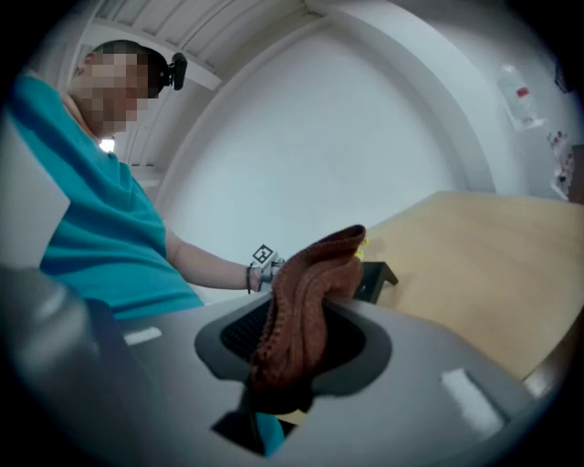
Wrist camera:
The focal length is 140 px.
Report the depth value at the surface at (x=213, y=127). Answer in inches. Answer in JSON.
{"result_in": 44.5}
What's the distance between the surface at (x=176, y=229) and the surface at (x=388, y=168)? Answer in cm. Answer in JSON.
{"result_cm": 261.7}
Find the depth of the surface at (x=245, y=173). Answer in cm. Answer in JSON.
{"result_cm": 114.4}
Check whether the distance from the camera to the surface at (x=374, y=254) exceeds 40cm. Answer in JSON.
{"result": true}
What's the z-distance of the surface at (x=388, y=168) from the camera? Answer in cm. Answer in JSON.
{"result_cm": 79.5}
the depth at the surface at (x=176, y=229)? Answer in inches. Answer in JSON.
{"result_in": 67.9}
